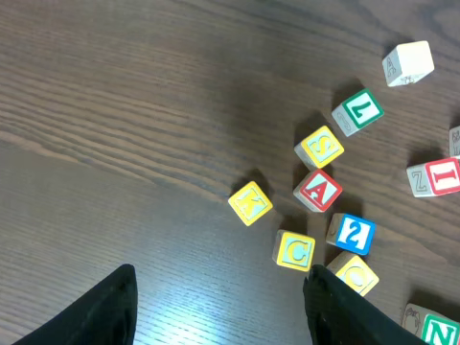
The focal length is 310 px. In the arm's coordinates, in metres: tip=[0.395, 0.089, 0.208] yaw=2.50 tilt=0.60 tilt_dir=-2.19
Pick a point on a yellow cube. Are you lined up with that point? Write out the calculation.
Yellow cube: at (295, 244)
Spot straight below the gripper: (219, 238)
Gap right in the image ≈ 0.067 m
Gap up in the image ≈ -0.003 m
Image right, in the arm's axes = (cos(yaw), sin(yaw)) = (cos(2.50), sin(2.50)) = (-0.801, 0.598)
Image up, in the arm's axes = (-sin(yaw), cos(yaw)) = (-0.598, -0.801)
Move = gap right × image right + gap up × image up = 0.067 × (-0.801, 0.598) + (-0.003) × (-0.598, -0.801) = (-0.052, 0.042) m
New position = tip + move = (0.395, 0.089) + (-0.052, 0.042) = (0.343, 0.131) m
Distance to move = √((-0.052)² + 0.042²) = 0.067 m
Lined up (within 0.02 m)? 0.067 ≥ 0.02, so no
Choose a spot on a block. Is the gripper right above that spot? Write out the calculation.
Block: at (408, 65)
Spot straight below the gripper: (219, 238)
Gap right in the image ≈ 0.177 m
Gap up in the image ≈ 0.162 m
Image right, in the arm's axes = (cos(yaw), sin(yaw)) = (cos(2.50), sin(2.50)) = (-0.801, 0.598)
Image up, in the arm's axes = (-sin(yaw), cos(yaw)) = (-0.598, -0.801)
Move = gap right × image right + gap up × image up = 0.177 × (-0.801, 0.598) + 0.162 × (-0.598, -0.801) = (-0.239, -0.024) m
New position = tip + move = (0.395, 0.089) + (-0.239, -0.024) = (0.156, 0.065) m
Distance to move = √((-0.239)² + (-0.024)²) = 0.240 m
Lined up (within 0.02 m)? 0.240 ≥ 0.02, so no
